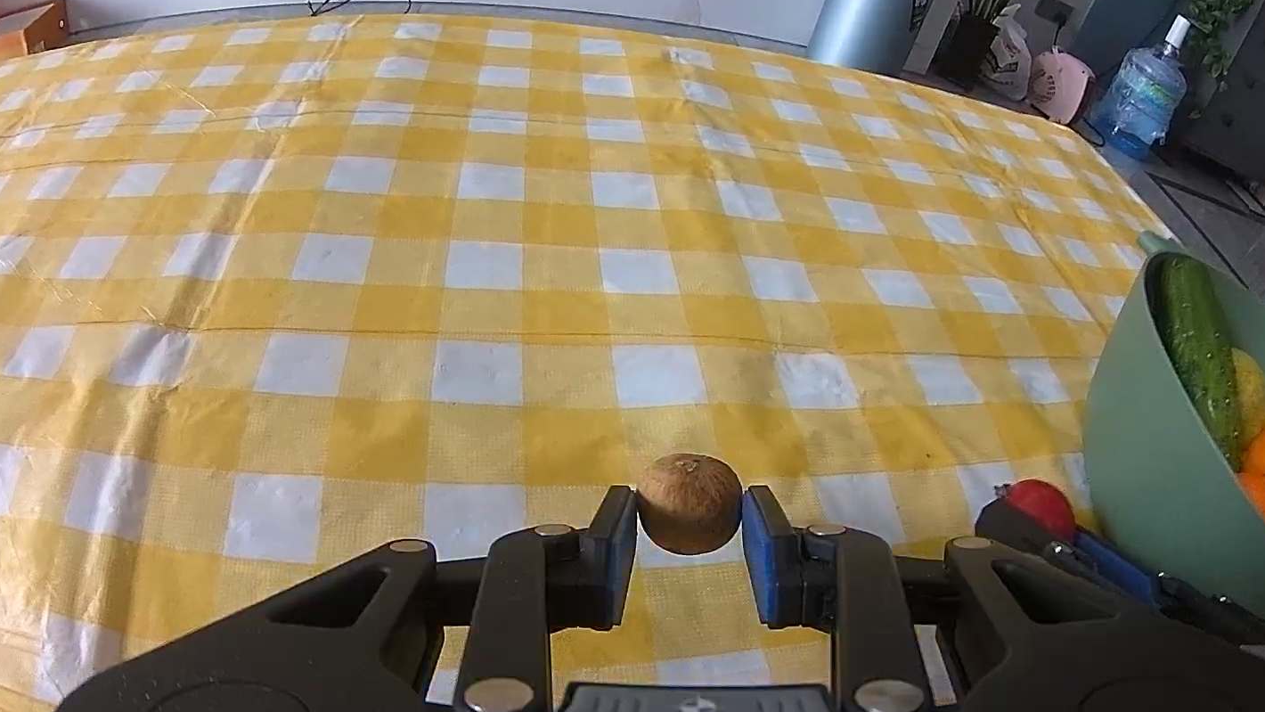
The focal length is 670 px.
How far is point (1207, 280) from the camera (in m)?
0.240
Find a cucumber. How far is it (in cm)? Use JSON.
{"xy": [1190, 315], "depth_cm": 23.2}
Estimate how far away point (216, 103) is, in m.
0.285
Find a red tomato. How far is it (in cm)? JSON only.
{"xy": [1032, 495], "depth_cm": 21.6}
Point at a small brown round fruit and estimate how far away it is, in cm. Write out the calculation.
Pixel: (690, 495)
Edges: (689, 454), (689, 554)
Apparent span = 554 - 454 = 100 px
Physical span ~ 2.2 cm
Distance = focal length * physical span / apparent span = 670 * 2.2 / 100 = 14.7 cm
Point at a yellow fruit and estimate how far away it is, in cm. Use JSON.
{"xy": [1254, 395], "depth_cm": 23.9}
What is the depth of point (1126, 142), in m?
2.036
